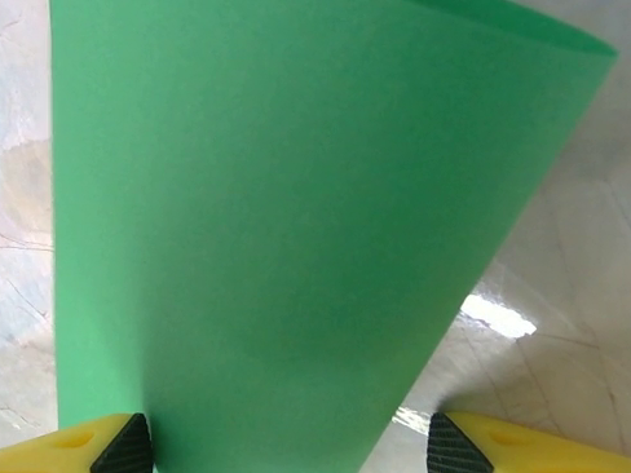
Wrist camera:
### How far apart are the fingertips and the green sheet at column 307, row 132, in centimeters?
5.6 cm

